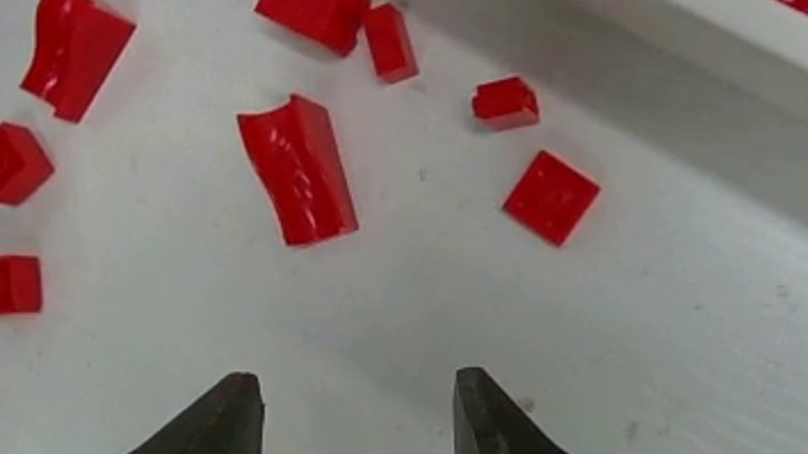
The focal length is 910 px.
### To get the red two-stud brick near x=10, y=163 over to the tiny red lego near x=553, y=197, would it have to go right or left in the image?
Right.

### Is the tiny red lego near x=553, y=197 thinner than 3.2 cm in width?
Yes.

